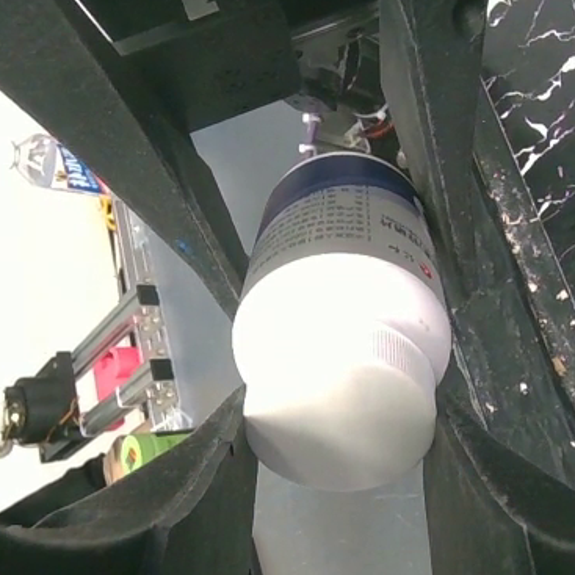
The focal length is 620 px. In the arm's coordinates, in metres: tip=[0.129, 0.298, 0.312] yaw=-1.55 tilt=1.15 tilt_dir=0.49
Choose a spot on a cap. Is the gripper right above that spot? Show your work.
Cap: pixel (340, 405)
Where the gripper would land: (344, 399)
Gap right in the image ≈ 0.021 m
Gap up in the image ≈ 0.001 m
Image right, in the arm's axes = (cos(yaw), sin(yaw)) = (cos(-1.55), sin(-1.55)) = (0.021, -1.000)
Image up, in the arm's axes = (-sin(yaw), cos(yaw)) = (1.000, 0.021)
Move = gap right × image right + gap up × image up = 0.021 × (0.021, -1.000) + 0.001 × (1.000, 0.021) = (0.001, -0.021) m
Goal = tip + move = (0.129, 0.298) + (0.001, -0.021) = (0.130, 0.277) m
Distance to move = √(0.001² + (-0.021)²) = 0.021 m
Lined up (within 0.02 m)? 0.021 ≥ 0.02, so no
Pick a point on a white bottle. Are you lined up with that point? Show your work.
White bottle: pixel (340, 339)
Where the gripper would land: (344, 399)
Gap right in the image ≈ 0.023 m
Gap up in the image ≈ 0.014 m
Image right, in the arm's axes = (cos(yaw), sin(yaw)) = (cos(-1.55), sin(-1.55)) = (0.021, -1.000)
Image up, in the arm's axes = (-sin(yaw), cos(yaw)) = (1.000, 0.021)
Move = gap right × image right + gap up × image up = 0.023 × (0.021, -1.000) + 0.014 × (1.000, 0.021) = (0.014, -0.023) m
Goal = tip + move = (0.129, 0.298) + (0.014, -0.023) = (0.143, 0.275) m
Distance to move = √(0.014² + (-0.023)²) = 0.027 m
Lined up (within 0.02 m)? 0.027 ≥ 0.02, so no
